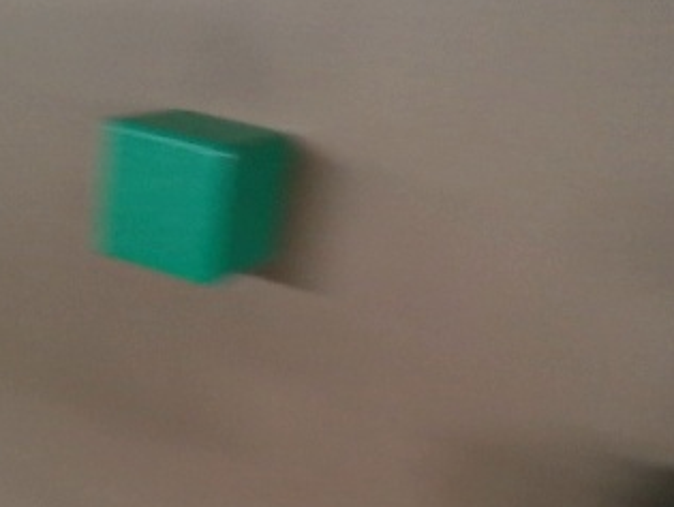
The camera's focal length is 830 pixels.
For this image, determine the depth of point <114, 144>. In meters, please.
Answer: 0.280 m
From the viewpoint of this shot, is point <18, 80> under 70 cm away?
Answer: yes
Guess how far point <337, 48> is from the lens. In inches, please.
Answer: 11.7 in
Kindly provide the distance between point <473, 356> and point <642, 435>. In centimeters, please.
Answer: 6.3 cm
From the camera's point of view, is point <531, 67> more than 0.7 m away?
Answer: no
